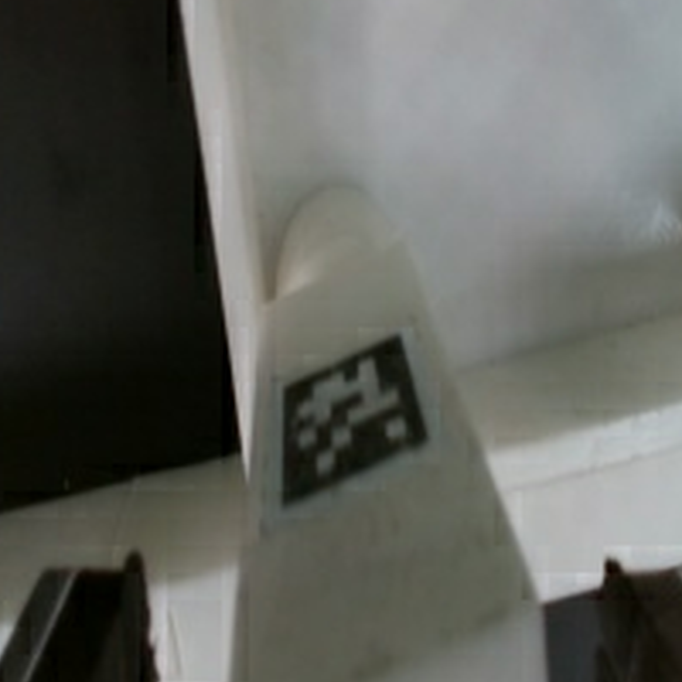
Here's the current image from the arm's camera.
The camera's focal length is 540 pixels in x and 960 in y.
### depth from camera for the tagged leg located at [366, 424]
7.8 cm from the camera.

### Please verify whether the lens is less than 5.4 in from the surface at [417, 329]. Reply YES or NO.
YES

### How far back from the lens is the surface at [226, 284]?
That's 11.3 cm.

